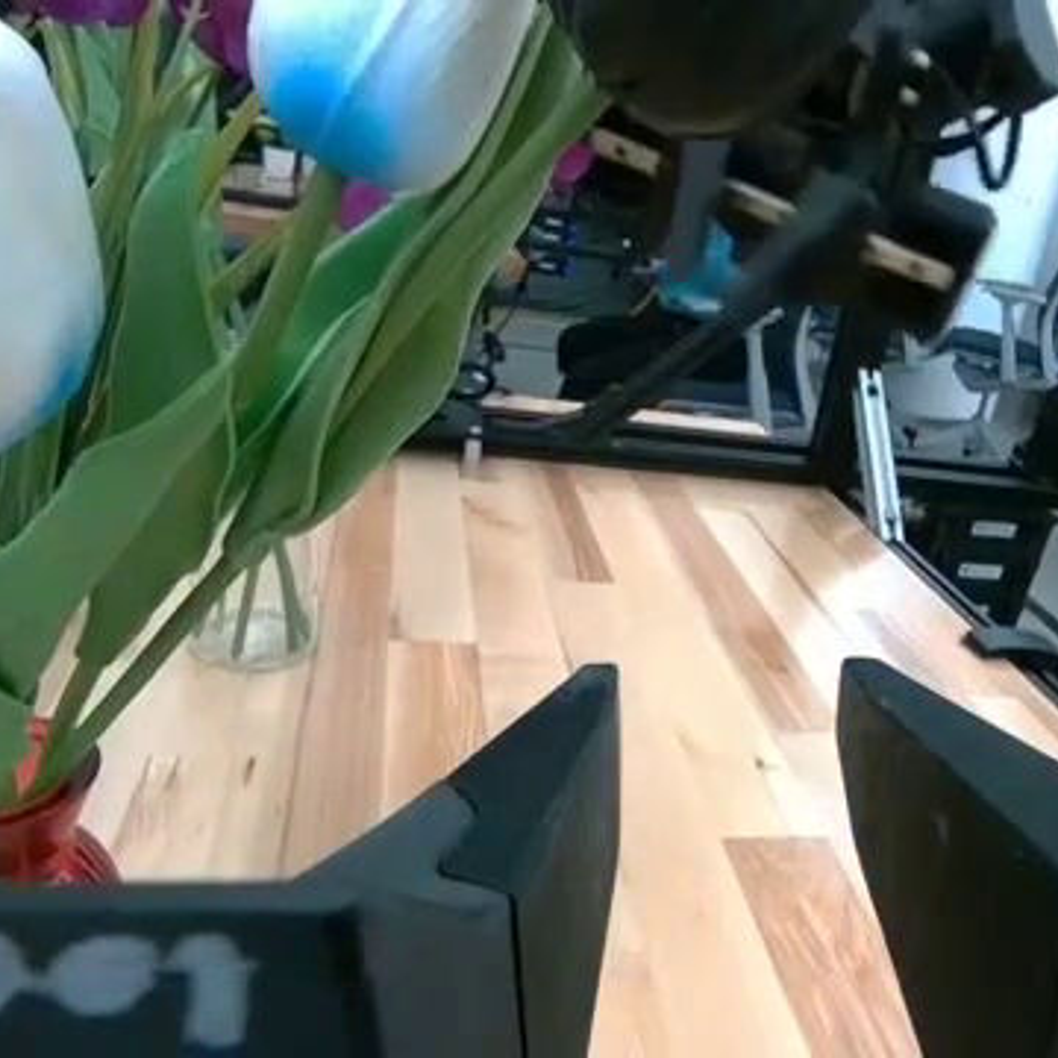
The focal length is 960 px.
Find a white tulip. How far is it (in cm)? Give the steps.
Position in the image: (383, 72)
Endpoints: (263, 95), (501, 95)
Size in the image = 501 - 263 = 238 px
True size ~ 2.8 cm
Distance = focal length * true size / size in the image = 960 * 2.8 / 238 = 11.3 cm
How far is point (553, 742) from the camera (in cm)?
8.3
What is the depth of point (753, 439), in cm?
87.2
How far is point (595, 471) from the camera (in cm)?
78.5
